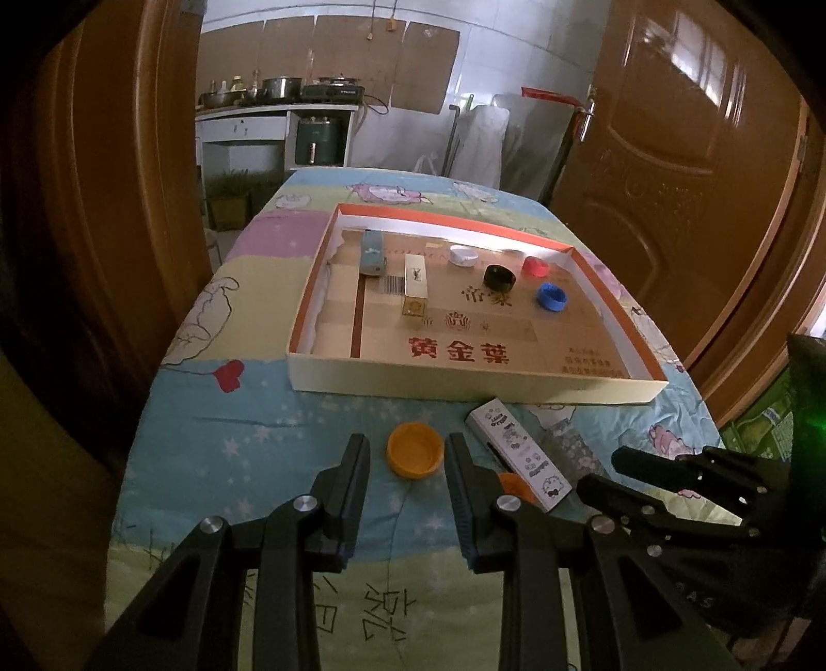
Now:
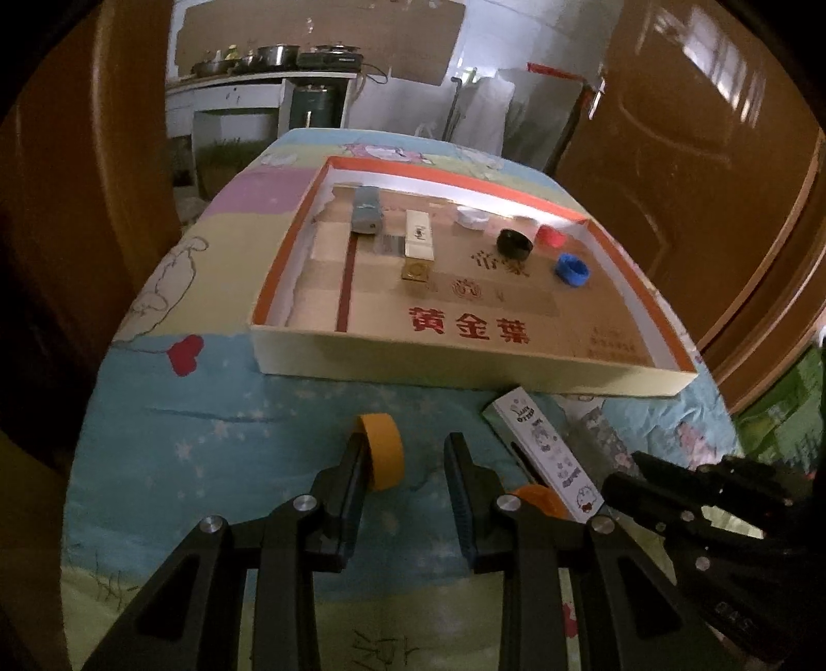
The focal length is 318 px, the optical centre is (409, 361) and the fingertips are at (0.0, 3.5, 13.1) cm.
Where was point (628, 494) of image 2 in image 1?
[598, 491]
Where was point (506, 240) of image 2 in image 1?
[492, 276]
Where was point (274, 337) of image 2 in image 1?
[303, 362]
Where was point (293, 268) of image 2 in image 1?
[314, 306]
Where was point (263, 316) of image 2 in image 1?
[295, 346]
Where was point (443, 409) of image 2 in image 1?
[436, 417]
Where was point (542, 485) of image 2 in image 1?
[512, 474]
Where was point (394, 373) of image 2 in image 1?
[397, 390]
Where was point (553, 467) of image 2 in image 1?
[521, 461]
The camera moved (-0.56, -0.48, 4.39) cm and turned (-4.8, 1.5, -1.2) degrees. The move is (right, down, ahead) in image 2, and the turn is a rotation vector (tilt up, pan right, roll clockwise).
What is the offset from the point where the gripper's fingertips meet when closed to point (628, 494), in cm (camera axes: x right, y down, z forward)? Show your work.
In image 1: (598, 491)
Lens distortion: too large to triangulate
Estimated depth ≈ 11.1 cm
Right of the camera ≈ 10.1 cm
Down from the camera ≈ 6.1 cm
Offset = (right, down, depth) - fingertips = (10.1, 6.1, 11.1) - (0.0, 3.5, 13.1) = (10.1, 2.6, -2.0) cm
If I closed now, would that point be between the fingertips? no
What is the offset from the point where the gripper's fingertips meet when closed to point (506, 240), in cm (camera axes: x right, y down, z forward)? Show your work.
In image 1: (492, 276)
Lens distortion: too large to triangulate
Estimated depth ≈ 23.2 cm
Right of the camera ≈ 7.7 cm
Down from the camera ≈ -9.6 cm
Offset = (right, down, depth) - fingertips = (7.7, -9.6, 23.2) - (0.0, 3.5, 13.1) = (7.7, -13.1, 10.1) cm
If I closed now, would that point be between the fingertips? no
